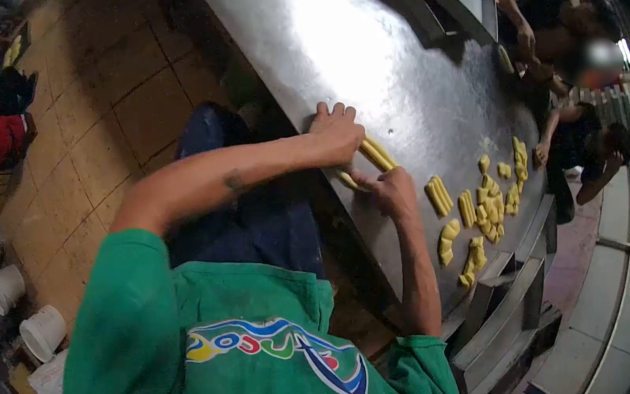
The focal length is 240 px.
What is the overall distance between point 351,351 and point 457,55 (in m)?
0.741

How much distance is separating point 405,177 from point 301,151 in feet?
0.636

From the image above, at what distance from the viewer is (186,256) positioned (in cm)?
36.9

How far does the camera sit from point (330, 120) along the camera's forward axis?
1.177ft

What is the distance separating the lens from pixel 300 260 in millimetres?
420

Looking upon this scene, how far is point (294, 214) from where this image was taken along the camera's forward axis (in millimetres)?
440

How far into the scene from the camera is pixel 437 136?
0.494m

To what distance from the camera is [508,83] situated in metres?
0.620

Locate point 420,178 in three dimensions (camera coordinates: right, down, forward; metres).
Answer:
(0.223, -0.040, 0.482)

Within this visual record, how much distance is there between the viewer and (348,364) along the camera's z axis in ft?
0.883

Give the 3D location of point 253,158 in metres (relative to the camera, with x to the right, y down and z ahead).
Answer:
(-0.068, -0.043, 0.264)

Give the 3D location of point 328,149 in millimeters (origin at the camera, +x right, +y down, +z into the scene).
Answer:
(18, -63, 321)

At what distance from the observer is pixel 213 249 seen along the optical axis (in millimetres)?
382

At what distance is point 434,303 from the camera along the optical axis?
0.344 meters

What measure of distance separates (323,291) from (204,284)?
217mm
